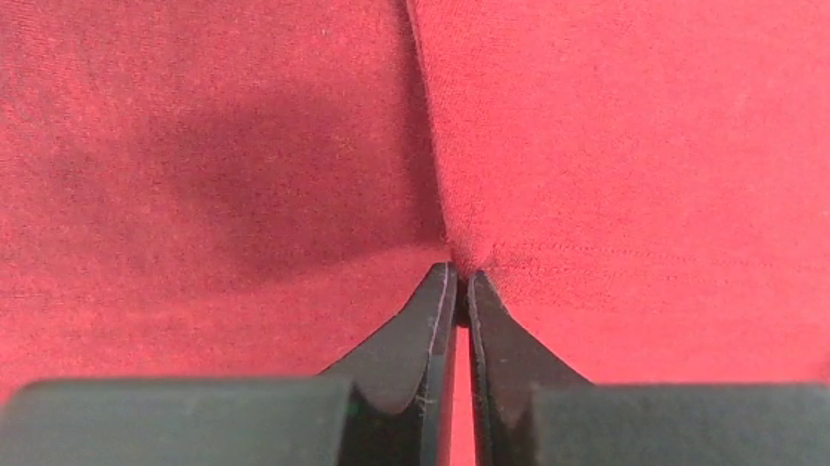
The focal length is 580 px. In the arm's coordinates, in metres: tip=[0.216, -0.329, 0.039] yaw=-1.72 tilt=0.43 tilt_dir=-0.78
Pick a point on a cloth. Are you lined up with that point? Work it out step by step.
Cloth: at (634, 83)
Going straight down, the gripper lands at: (441, 238)
Error right in the picture ≈ 0.053 m
Error up in the picture ≈ 0.041 m
Picture right, in the arm's axes = (cos(yaw), sin(yaw)) = (cos(-1.72), sin(-1.72)) = (-0.149, -0.989)
Picture up, in the arm's axes = (-sin(yaw), cos(yaw)) = (0.989, -0.149)
Move = error right × picture right + error up × picture up = 0.053 × (-0.149, -0.989) + 0.041 × (0.989, -0.149) = (0.033, -0.059) m
Target = tip + move = (0.216, -0.329) + (0.033, -0.059) = (0.249, -0.388) m
Distance to move = √(0.033² + (-0.059)²) = 0.068 m
Lined up (within 0.02 m)? 0.068 ≥ 0.02, so no
